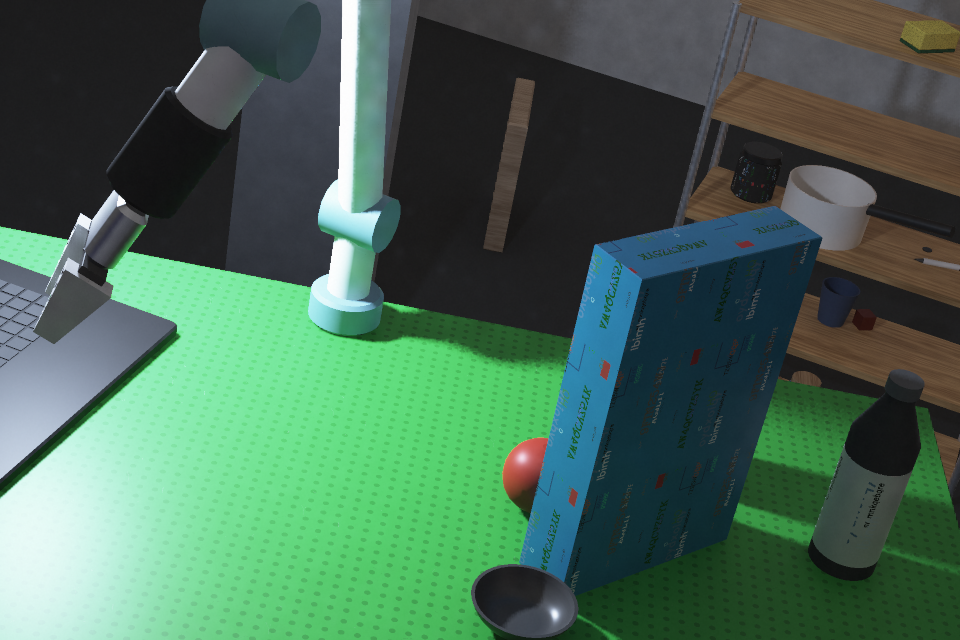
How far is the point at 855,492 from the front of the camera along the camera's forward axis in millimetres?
1411

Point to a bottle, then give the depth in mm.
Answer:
(869, 482), 1401 mm

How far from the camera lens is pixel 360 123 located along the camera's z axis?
59.81 inches

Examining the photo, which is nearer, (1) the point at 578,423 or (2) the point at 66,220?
(1) the point at 578,423

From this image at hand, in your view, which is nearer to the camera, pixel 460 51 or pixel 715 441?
pixel 715 441

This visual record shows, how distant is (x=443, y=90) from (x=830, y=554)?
10.643 ft

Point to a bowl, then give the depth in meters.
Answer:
(523, 602), 1.348 meters

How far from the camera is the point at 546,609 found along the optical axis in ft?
4.407

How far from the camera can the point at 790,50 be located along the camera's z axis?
4620mm

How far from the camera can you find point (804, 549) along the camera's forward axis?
58.33 inches

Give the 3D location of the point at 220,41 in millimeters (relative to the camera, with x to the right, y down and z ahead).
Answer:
(-172, -184, 1098)

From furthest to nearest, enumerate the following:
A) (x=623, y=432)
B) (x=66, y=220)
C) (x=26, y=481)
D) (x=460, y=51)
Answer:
(x=460, y=51) > (x=66, y=220) > (x=26, y=481) > (x=623, y=432)

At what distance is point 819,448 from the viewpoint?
1626mm

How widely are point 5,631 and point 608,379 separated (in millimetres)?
486

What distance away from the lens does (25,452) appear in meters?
1.389

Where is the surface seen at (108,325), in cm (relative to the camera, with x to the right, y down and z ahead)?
(-35.3, 0.5, 157.3)

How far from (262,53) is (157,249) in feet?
8.348

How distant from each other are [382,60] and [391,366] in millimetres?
309

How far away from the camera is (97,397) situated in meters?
1.476
